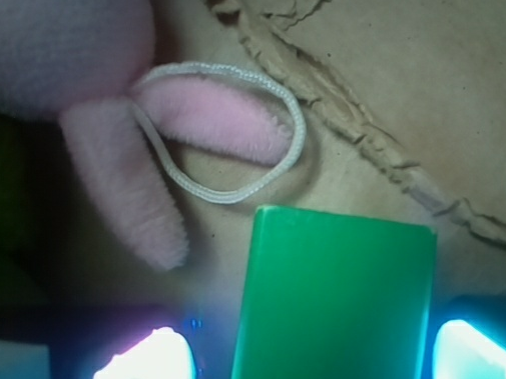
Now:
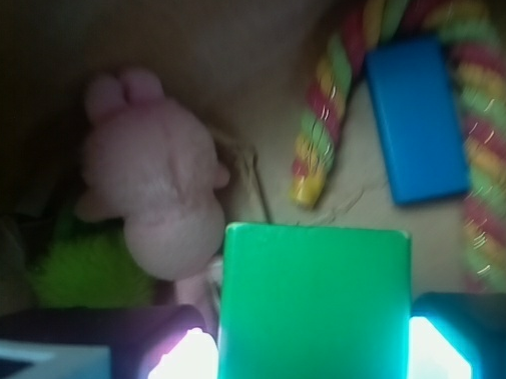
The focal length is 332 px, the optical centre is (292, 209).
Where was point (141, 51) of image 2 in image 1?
out of view
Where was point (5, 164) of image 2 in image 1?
out of view
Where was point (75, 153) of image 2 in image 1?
out of view
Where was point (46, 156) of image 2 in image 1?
out of view
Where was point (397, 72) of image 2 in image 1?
out of view
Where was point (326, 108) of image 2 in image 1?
out of view
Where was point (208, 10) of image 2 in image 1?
out of view
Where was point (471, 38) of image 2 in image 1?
out of view
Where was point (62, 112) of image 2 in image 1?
out of view
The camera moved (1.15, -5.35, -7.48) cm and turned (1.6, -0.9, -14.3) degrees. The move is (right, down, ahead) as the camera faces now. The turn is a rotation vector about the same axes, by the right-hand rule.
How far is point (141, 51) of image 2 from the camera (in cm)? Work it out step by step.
Match in image 1: out of view, so can't triangulate
Depth ~ 12.2 cm
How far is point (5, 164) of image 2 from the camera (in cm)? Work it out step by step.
Match in image 1: out of view, so can't triangulate
Depth ~ 11.3 cm
